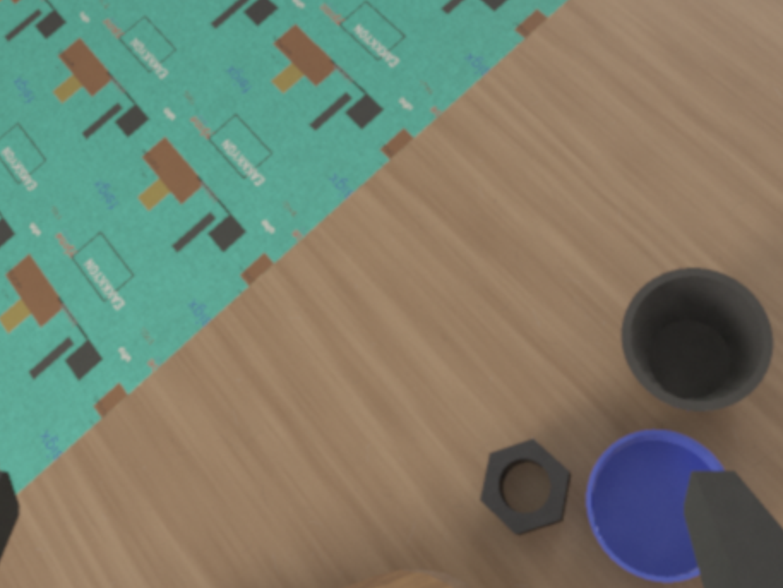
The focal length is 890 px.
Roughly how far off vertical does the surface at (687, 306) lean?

12 degrees.

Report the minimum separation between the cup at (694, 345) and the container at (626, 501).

1 centimeter.

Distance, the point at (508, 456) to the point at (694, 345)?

9 centimeters.

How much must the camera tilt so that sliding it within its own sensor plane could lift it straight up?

69 degrees.

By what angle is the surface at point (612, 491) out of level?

0 degrees.

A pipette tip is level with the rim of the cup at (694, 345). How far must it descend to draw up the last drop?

4 centimeters.

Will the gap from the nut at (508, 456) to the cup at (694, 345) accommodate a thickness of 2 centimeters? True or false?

True.

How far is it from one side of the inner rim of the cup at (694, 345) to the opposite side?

5 centimeters.

